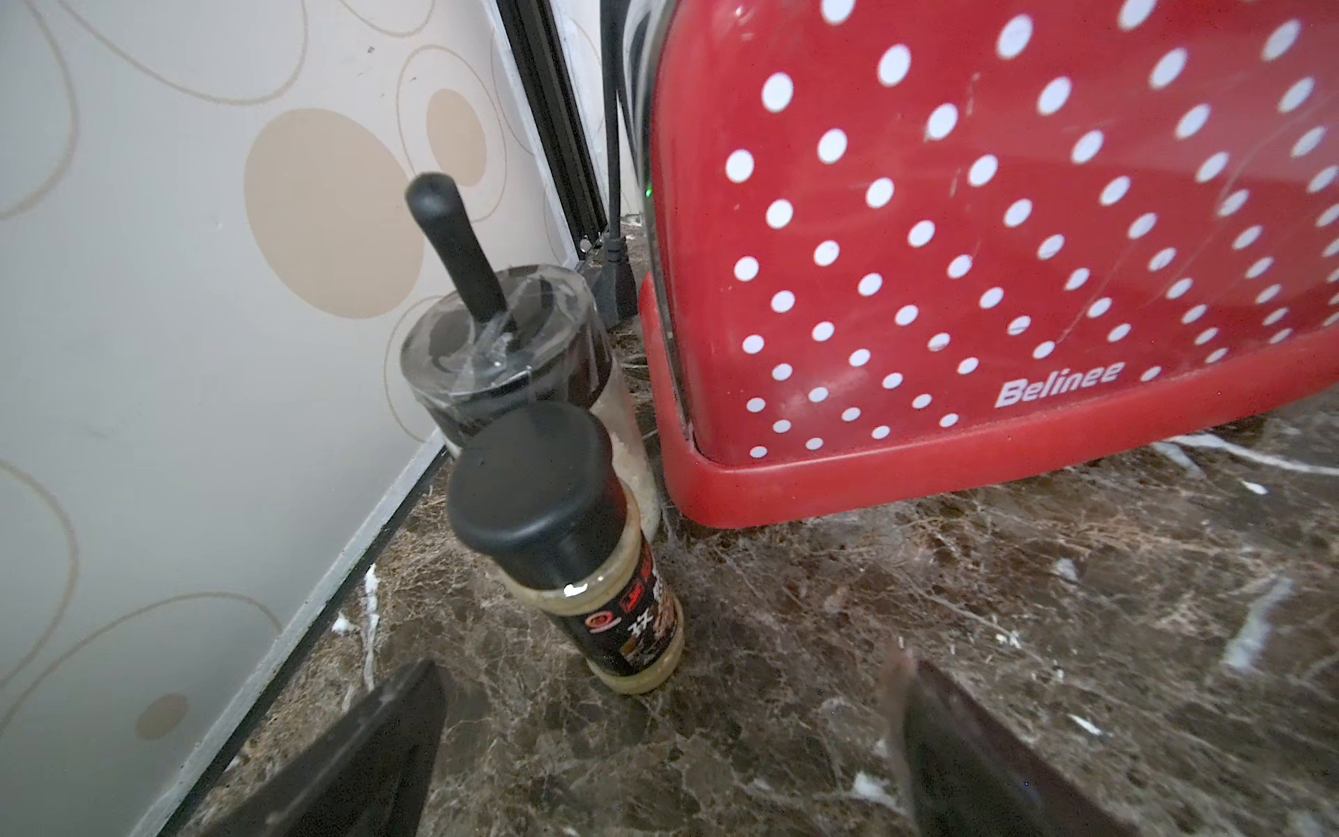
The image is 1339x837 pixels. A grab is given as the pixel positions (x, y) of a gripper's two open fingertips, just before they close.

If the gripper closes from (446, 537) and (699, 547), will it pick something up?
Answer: Yes

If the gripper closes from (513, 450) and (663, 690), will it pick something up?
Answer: No

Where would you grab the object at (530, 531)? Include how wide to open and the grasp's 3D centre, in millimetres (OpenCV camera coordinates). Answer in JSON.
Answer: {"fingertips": [[462, 612], [662, 470]], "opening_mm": 63, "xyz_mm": [-27, 31, 130]}

